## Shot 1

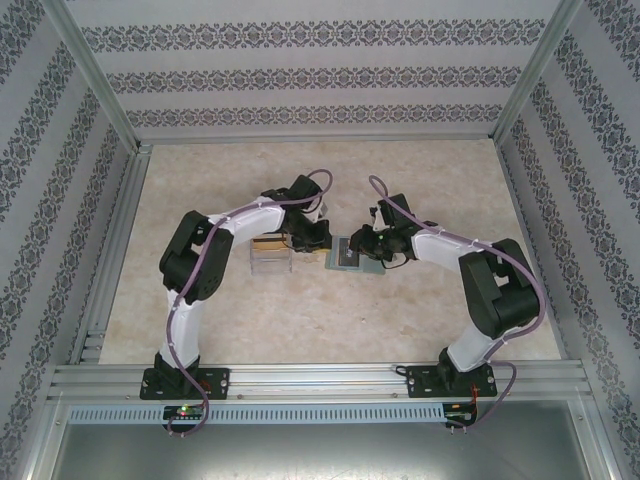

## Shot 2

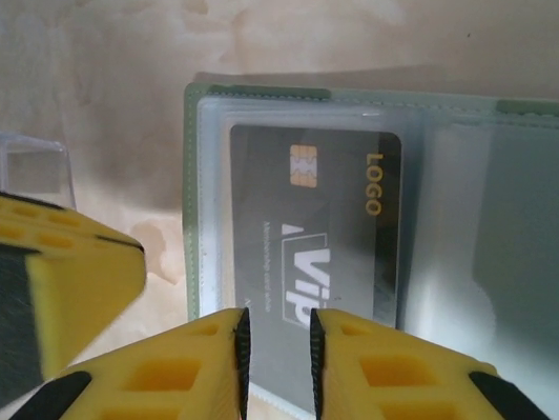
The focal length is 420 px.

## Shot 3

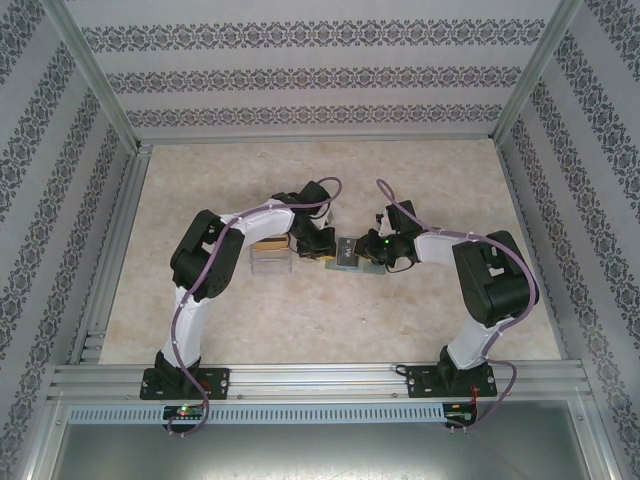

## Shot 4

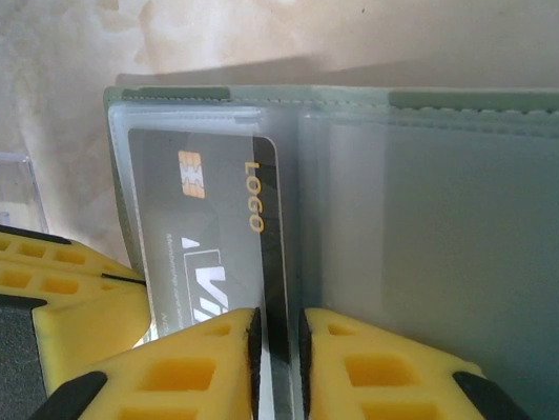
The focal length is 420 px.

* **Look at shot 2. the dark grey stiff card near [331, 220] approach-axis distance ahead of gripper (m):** 0.027
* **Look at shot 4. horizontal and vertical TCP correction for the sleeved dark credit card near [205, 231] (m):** left 0.019 / up 0.015
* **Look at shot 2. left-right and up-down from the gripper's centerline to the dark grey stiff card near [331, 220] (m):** right 0.014 / up 0.011
